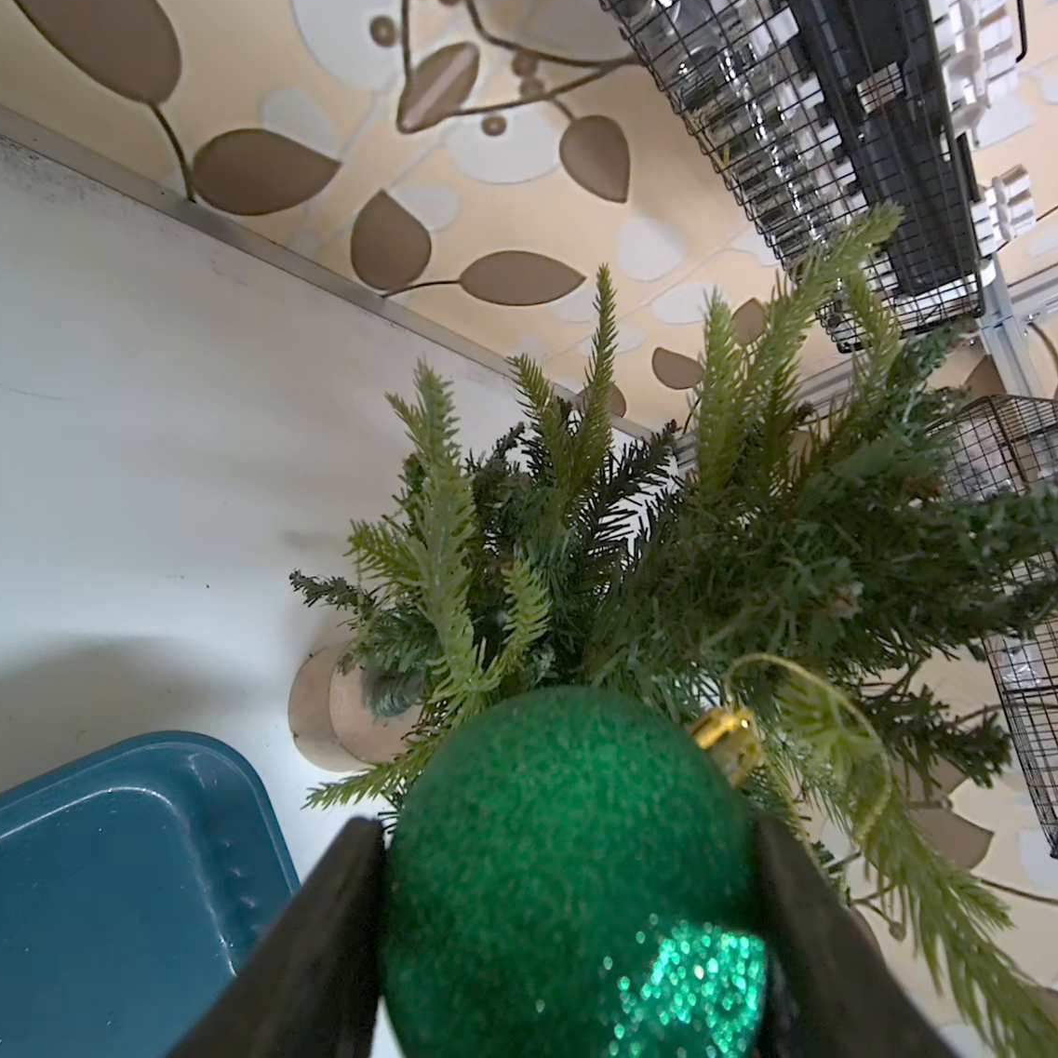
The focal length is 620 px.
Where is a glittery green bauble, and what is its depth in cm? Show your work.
Location: (570, 854)
Edge pixels: (387, 873), (755, 873)
Size in the image = 755 − 387 = 368 px
Physical size ≈ 4.7 cm
Distance from the camera = focal length × physical size / size in the image = 620 × 4.7 / 368 = 7.9 cm
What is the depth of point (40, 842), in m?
0.280
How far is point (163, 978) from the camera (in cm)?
29.9
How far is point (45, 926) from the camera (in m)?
0.274
